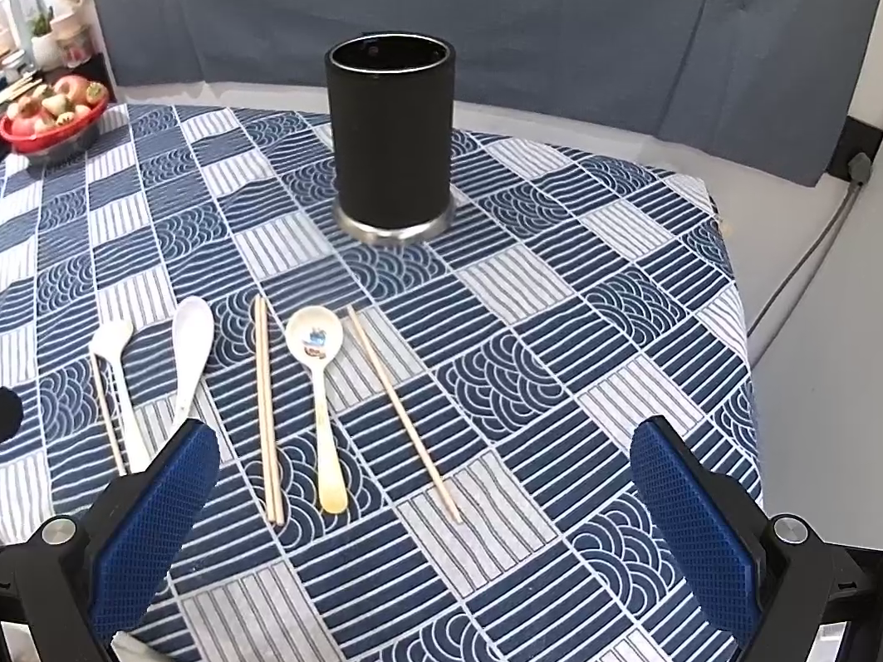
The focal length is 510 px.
> At which pixel can you see the blue patterned tablecloth, and how far away, in inches?
586,392, 13.7 in
> Guess how far the longer white spoon near 189,347 is from the lens. Use inches.
14.1 in
> Where in the image can you see a black cylindrical holder?
389,138
